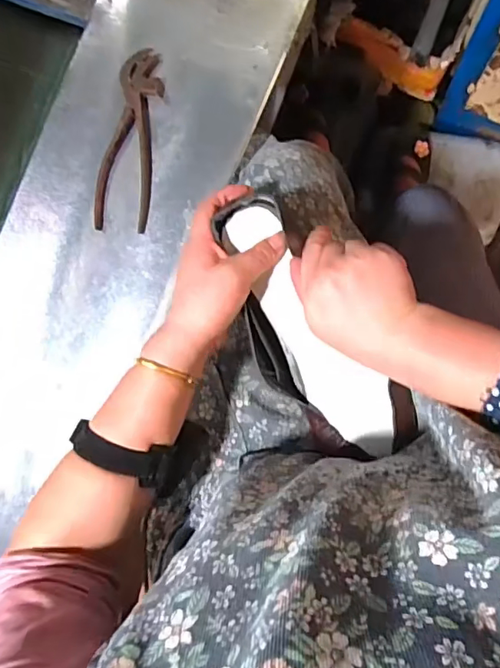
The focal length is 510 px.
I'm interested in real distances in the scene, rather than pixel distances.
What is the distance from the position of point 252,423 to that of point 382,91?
0.783 metres

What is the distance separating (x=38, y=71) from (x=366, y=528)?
2.031 ft

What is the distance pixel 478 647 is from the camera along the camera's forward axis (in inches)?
7.70

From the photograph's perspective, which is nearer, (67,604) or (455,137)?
(67,604)

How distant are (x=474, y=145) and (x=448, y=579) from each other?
106.7 cm

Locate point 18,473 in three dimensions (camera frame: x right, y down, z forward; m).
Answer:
(-0.263, 0.160, 0.590)

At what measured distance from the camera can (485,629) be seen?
20.4 centimetres

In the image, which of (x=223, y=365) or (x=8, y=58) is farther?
(x=8, y=58)

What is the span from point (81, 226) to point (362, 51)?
26.23 inches

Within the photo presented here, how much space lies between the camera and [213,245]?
422 millimetres

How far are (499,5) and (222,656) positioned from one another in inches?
35.42

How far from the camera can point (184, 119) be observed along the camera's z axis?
22.43 inches

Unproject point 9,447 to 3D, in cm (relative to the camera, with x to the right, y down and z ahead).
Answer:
(-27.5, 13.1, 59.3)

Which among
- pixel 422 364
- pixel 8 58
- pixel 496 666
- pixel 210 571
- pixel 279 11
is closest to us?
pixel 496 666

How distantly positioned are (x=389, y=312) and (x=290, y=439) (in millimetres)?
181

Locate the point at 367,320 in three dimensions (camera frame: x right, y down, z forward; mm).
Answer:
(88, -10, 376)

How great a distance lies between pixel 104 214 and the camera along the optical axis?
586 mm

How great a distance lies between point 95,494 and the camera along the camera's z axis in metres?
0.378

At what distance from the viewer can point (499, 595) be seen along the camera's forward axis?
214 millimetres

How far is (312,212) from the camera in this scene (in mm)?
513

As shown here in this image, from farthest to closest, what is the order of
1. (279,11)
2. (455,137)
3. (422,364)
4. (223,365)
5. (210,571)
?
1. (455,137)
2. (279,11)
3. (223,365)
4. (422,364)
5. (210,571)

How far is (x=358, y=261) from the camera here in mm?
379

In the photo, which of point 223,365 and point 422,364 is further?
point 223,365
